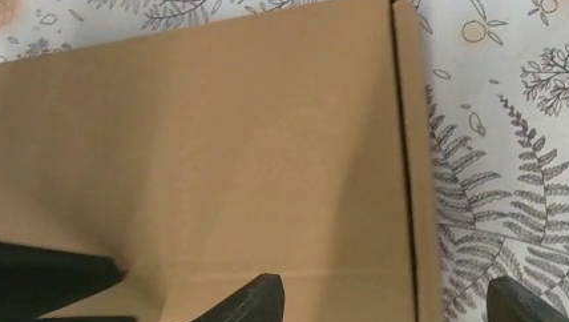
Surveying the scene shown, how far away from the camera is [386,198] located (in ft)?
0.615

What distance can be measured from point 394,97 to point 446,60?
3.8cm

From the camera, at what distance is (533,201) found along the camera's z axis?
0.645 ft

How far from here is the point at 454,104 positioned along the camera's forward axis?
0.210m

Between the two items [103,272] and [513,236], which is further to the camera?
[103,272]

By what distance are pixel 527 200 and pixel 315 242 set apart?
78 mm

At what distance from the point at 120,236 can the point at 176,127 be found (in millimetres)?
48

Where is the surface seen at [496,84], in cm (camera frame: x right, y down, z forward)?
(7.7, -2.8, 20.4)

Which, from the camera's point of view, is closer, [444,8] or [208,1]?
[444,8]

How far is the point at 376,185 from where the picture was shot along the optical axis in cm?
18.9

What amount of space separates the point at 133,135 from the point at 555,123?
0.155m

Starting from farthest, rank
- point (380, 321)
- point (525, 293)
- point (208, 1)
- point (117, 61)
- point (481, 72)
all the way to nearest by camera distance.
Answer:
point (208, 1) → point (117, 61) → point (481, 72) → point (380, 321) → point (525, 293)

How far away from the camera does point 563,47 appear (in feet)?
0.638

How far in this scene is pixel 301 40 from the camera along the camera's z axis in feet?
0.668

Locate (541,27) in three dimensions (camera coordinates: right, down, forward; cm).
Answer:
(9.2, -4.8, 19.8)

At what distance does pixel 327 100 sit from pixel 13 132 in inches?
5.26

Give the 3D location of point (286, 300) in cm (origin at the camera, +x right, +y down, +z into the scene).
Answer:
(0.1, 4.8, 20.0)

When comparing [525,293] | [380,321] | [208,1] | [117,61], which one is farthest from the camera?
[208,1]

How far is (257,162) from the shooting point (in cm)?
20.8

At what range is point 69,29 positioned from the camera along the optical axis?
28.4 cm

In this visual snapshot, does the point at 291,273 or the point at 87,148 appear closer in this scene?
the point at 291,273

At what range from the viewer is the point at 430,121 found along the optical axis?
0.701ft

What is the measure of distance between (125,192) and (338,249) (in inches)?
3.43
